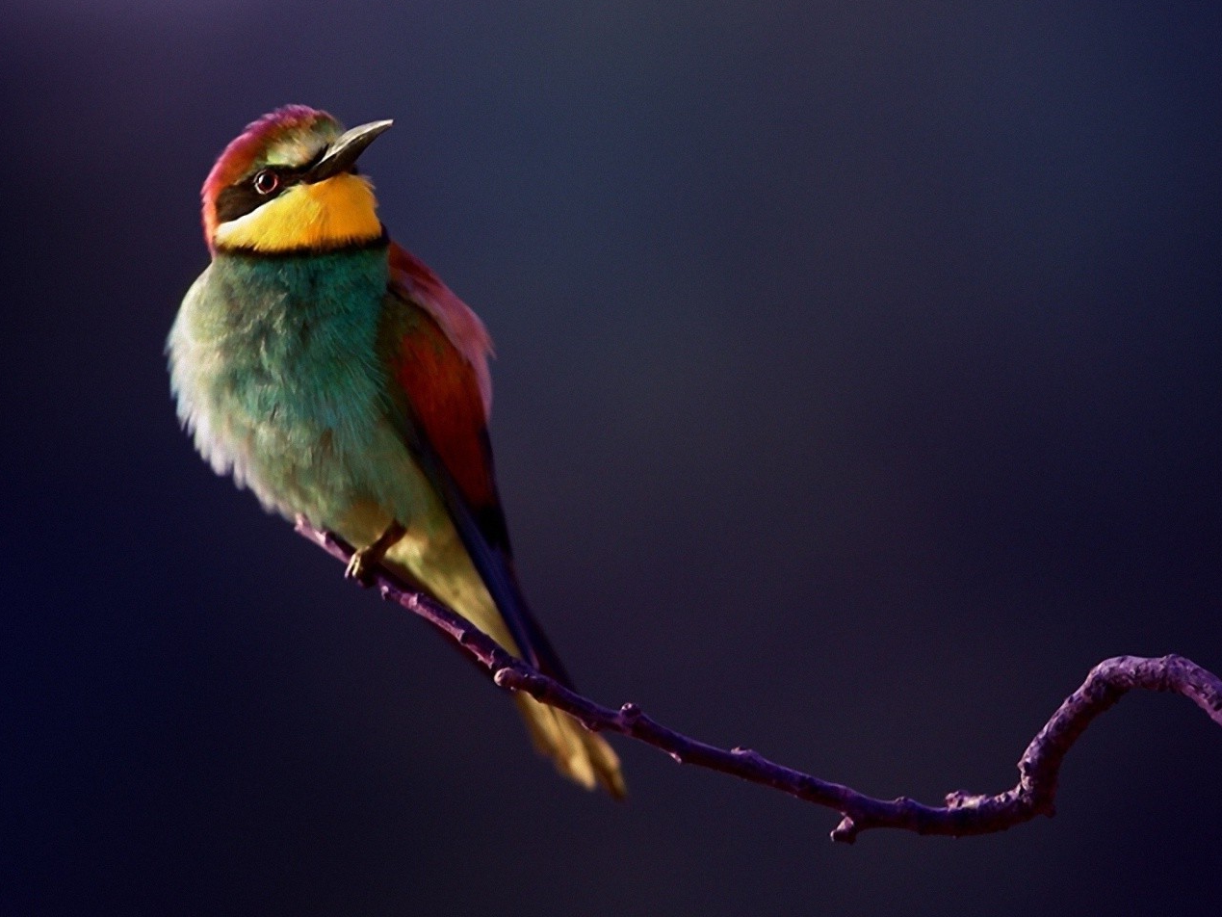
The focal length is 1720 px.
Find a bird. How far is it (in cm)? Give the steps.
Pixel: (355, 394)
Endpoints: (222, 150), (588, 788)
Span in pixels = √((588 − 222)² + (788 − 150)²) = 736 px
True span ≈ 21.0 cm
Depth = focal length × true span ÷ span in pixels = 1720 × 21.0 ÷ 736 = 49.1 cm
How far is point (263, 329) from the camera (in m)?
0.486
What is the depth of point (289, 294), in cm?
48.5
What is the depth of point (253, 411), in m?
0.490
